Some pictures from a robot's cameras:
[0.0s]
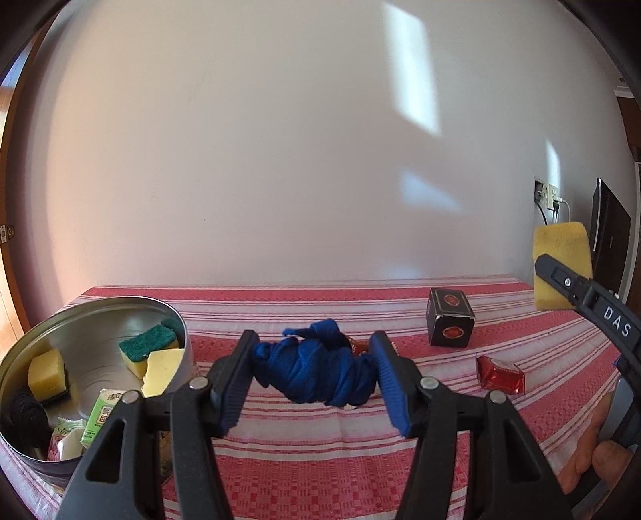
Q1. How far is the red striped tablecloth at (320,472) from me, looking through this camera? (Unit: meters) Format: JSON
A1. {"value_m": 0.136}

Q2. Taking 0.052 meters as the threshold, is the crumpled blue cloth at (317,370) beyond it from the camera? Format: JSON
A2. {"value": true}

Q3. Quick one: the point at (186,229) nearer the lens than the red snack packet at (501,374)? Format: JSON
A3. {"value": false}

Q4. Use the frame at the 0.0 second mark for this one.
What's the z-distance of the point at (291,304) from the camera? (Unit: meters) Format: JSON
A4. {"value_m": 0.409}

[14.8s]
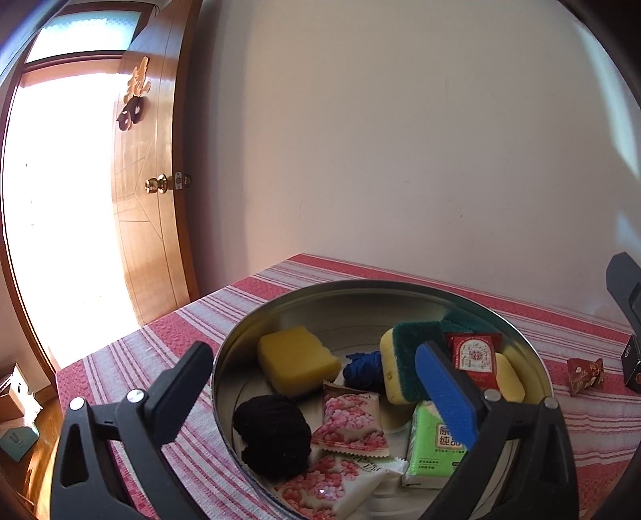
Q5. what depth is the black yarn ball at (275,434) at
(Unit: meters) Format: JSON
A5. {"value_m": 0.122}

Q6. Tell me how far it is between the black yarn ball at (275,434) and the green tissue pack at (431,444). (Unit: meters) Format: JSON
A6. {"value_m": 0.101}

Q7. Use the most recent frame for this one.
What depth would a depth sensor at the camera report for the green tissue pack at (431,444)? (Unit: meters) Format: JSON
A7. {"value_m": 0.117}

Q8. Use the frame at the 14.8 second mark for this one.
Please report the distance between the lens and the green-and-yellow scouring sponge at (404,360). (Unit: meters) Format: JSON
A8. {"value_m": 0.169}

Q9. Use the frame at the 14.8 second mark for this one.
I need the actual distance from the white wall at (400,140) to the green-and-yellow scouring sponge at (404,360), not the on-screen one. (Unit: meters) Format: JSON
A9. {"value_m": 0.417}

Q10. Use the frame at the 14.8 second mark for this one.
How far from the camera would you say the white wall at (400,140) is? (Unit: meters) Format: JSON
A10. {"value_m": 0.408}

